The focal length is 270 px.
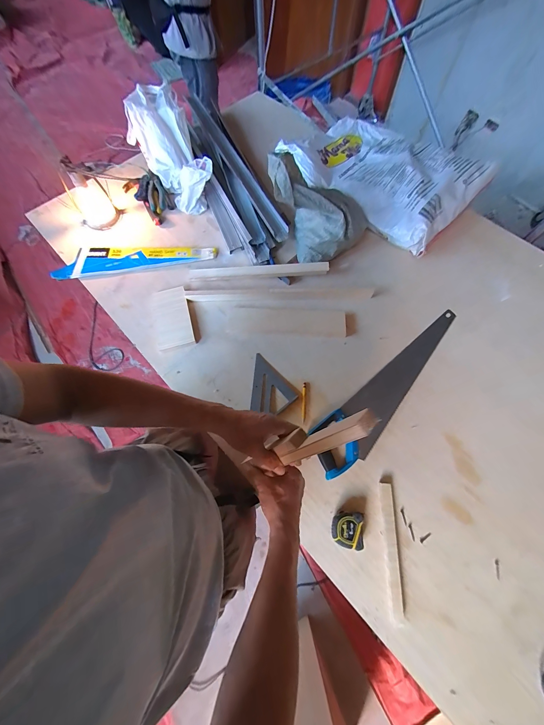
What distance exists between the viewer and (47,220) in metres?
0.987

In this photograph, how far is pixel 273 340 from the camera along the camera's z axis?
2.661 feet

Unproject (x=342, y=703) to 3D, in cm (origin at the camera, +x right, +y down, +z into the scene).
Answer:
(28.7, 137.7, 109.8)

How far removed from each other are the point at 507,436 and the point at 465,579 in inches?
13.92

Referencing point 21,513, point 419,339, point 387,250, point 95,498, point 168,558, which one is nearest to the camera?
point 21,513

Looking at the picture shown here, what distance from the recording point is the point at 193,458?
2.120 feet

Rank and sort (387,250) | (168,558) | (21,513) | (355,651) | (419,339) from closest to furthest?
(21,513) < (168,558) < (419,339) < (387,250) < (355,651)

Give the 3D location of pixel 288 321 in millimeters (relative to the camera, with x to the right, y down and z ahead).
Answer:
(51, -125, 822)

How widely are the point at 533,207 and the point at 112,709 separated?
2906mm

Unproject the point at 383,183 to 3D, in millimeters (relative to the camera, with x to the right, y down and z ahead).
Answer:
(368, -592, 896)

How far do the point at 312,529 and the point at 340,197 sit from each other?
0.942 metres

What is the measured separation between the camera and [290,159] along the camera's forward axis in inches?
31.16

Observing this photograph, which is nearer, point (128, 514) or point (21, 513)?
point (21, 513)

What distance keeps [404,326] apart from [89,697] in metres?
0.895

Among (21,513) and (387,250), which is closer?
(21,513)

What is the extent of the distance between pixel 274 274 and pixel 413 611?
90.7 centimetres

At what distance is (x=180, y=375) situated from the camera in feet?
2.577

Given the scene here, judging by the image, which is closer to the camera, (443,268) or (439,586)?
(439,586)

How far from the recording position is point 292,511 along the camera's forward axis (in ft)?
1.498

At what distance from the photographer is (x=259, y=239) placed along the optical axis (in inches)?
35.41

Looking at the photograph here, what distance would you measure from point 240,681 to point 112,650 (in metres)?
0.211

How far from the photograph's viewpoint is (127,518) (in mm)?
293

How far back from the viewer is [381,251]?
921 millimetres
